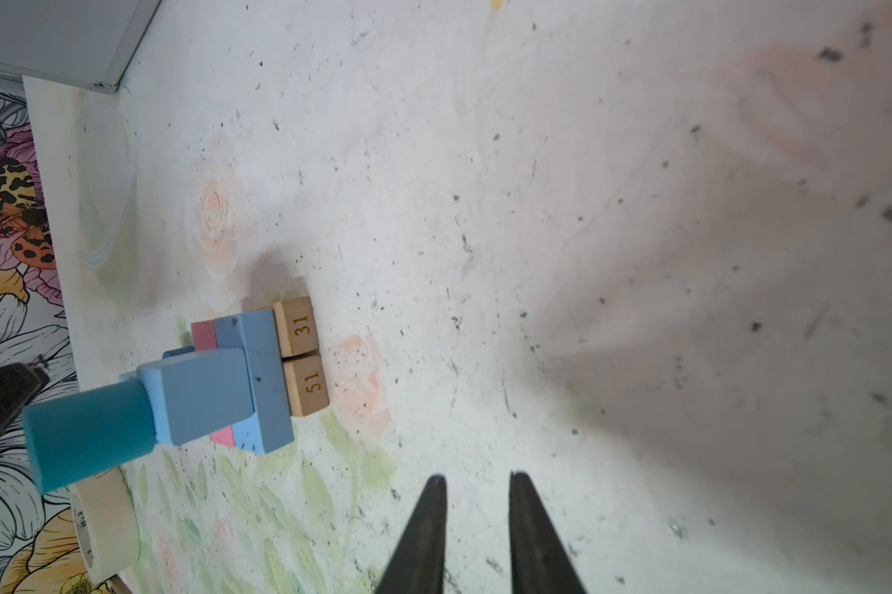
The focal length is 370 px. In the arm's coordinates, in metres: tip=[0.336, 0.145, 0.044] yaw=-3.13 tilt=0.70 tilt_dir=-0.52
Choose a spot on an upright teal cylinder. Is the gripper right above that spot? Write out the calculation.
Upright teal cylinder: at (86, 438)
Spot straight below the gripper: (529, 439)
Gap right in the image ≈ -0.136 m
Gap up in the image ≈ -0.006 m
Image right, in the arm's axes = (cos(yaw), sin(yaw)) = (cos(-3.13), sin(-3.13)) = (-1.000, -0.012)
Image up, in the arm's axes = (-sin(yaw), cos(yaw)) = (0.012, -1.000)
Move = gap right · image right + gap up · image up = -0.136 · (-1.000, -0.012) + (-0.006) · (0.012, -1.000) = (0.136, 0.008) m
Target = tip + move = (0.336, 0.145) + (0.136, 0.008) = (0.472, 0.153) m
Length of the move = √(0.136² + 0.008²) = 0.136 m
Lined up (within 0.02 m)? 0.136 ≥ 0.02, so no
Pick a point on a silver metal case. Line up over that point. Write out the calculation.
Silver metal case: at (59, 1)
Spot straight below the gripper: (529, 439)
Gap right in the image ≈ -0.294 m
Gap up in the image ≈ 0.192 m
Image right, in the arm's axes = (cos(yaw), sin(yaw)) = (cos(-3.13), sin(-3.13)) = (-1.000, -0.012)
Image up, in the arm's axes = (-sin(yaw), cos(yaw)) = (0.012, -1.000)
Move = gap right · image right + gap up · image up = -0.294 · (-1.000, -0.012) + 0.192 · (0.012, -1.000) = (0.296, -0.188) m
Target = tip + move = (0.336, 0.145) + (0.296, -0.188) = (0.632, -0.043) m
Length of the move = √(0.296² + (-0.188)²) = 0.351 m
Lined up already (within 0.02 m)? 0.351 ≥ 0.02, so no
